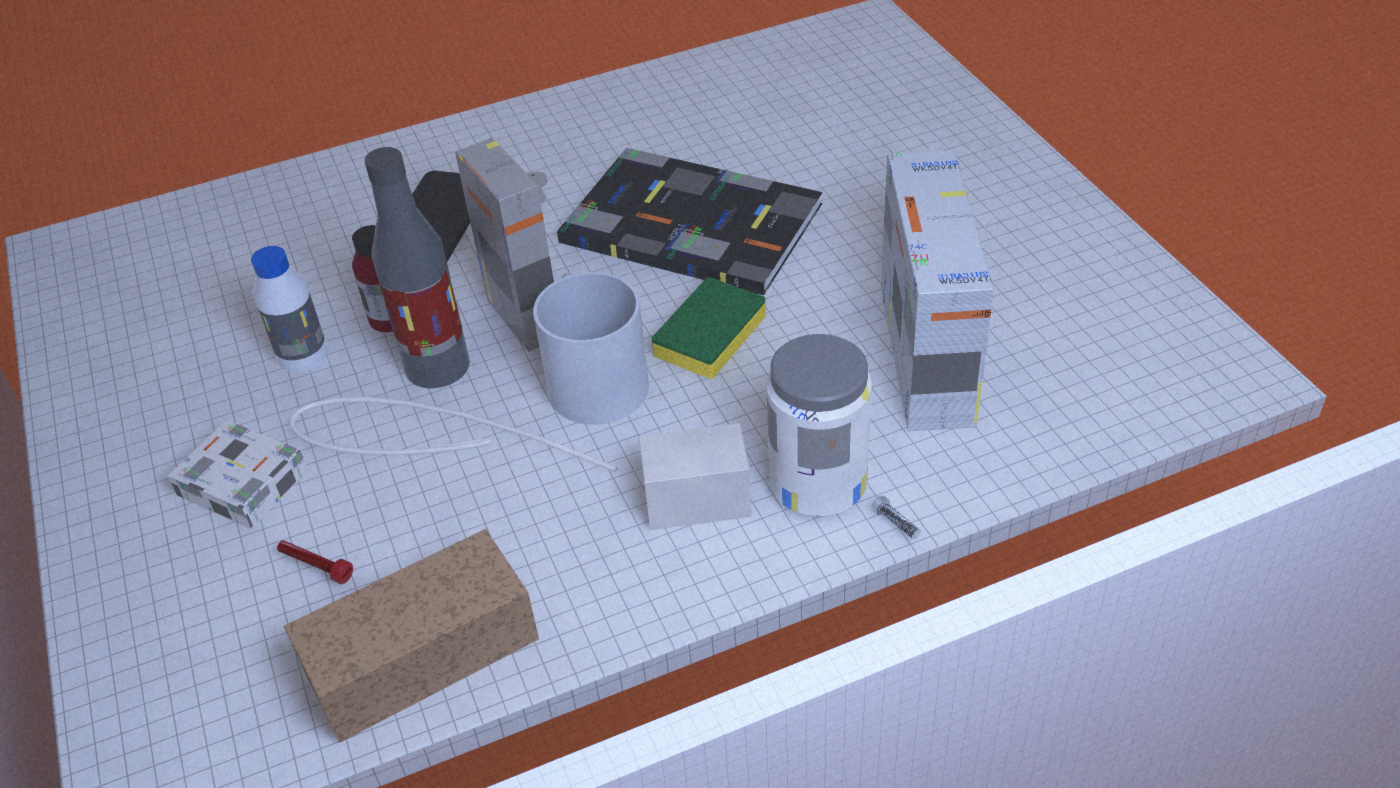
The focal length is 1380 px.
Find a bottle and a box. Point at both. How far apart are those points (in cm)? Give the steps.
Bottle: at (414, 279), depth ≈ 115.8 cm
Box: at (238, 473), depth ≈ 114.8 cm
Gap in the image plane ≈ 21.8 cm
Depth gap = 115.8 − 114.8 = 1.0 cm
Total distance = √(gap in the image plane² + depth gap²) = √(21.8² + 1.0²) = 21.8 cm
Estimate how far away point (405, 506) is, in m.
1.148
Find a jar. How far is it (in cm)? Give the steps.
Pixel: (818, 424)
Opposite edges: (819, 334), (819, 515)
Size in pixels = 515 − 334 = 181 px
Physical size ≈ 14.8 cm
Depth = focal length × physical size ÷ size in pixels = 1380 × 14.8 ÷ 181 = 112.8 cm
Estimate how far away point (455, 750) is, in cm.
100.5
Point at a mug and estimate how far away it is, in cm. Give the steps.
Pixel: (596, 365)
Opposite edges: (582, 273), (600, 423)
Size in pixels = √((600 − 582)² + (423 − 273)²) = 151 px
Physical size ≈ 13.2 cm
Depth = focal length × physical size ÷ size in pixels = 1380 × 13.2 ÷ 151 = 120.6 cm
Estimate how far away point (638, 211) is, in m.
1.393
